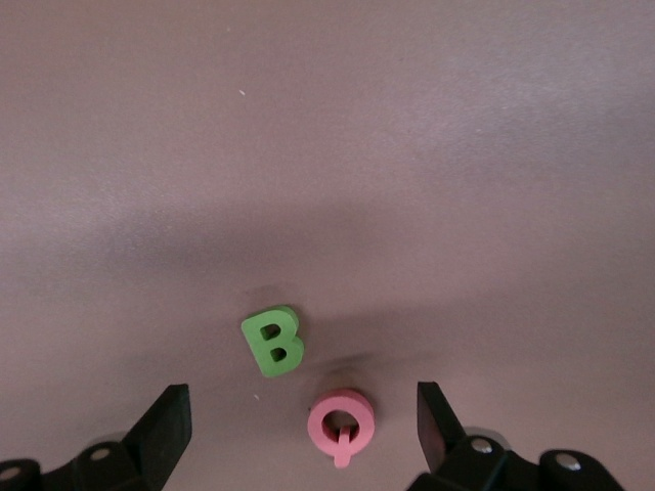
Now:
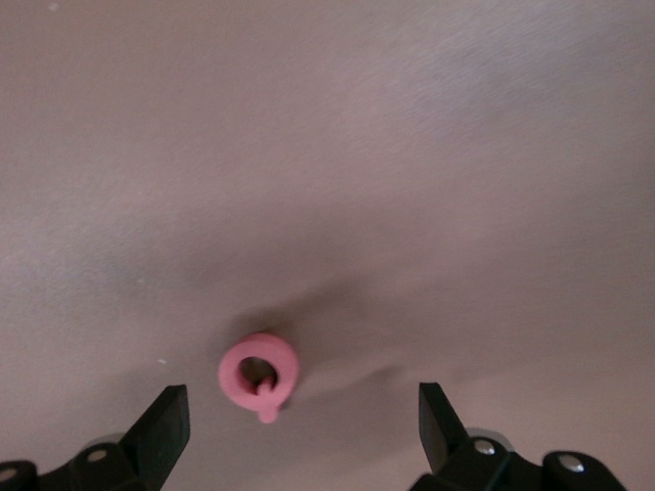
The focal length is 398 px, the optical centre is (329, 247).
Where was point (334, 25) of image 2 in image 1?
[468, 155]
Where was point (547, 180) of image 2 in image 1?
[614, 309]
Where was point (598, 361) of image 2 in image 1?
[628, 465]
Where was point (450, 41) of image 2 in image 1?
[559, 186]
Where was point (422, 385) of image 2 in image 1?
on the gripper
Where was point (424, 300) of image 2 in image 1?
[492, 387]
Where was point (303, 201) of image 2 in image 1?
[410, 289]
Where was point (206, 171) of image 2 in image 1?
[334, 250]
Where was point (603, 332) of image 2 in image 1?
[637, 442]
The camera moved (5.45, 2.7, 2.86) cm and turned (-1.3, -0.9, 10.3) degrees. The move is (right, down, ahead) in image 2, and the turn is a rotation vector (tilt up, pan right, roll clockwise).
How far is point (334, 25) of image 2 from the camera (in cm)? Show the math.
In image 1: (468, 155)
Lens distortion: small
Corrected for the turn = (468, 155) rotated by (1.3, 0.9, -10.3) degrees = (456, 121)
Disparity in x = 456 - 334 = 122 px
Pixels from centre = 456 - 329 = 127 px
Depth = (focal length × move right - pixels from centre × move ahead) / disparity = (398 × 5.45 - 127 × 2.86) / 122 = (2169.1 - 363.22) / 122 = 1805.88 / 122 = 14.8 cm
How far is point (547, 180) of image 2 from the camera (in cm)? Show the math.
In image 1: (614, 309)
Lens distortion: small
Corrected for the turn = (614, 309) rotated by (1.3, 0.9, -10.3) degrees = (629, 248)
Disparity in x = 629 - 547 = 82 px
Pixels from centre = 629 - 329 = 300 px
Depth = (focal length × move right - pixels from centre × move ahead) / disparity = (398 × 5.45 - 300 × 2.86) / 82 = (2169.1 - 858) / 82 = 1311.1 / 82 = 16.0 cm
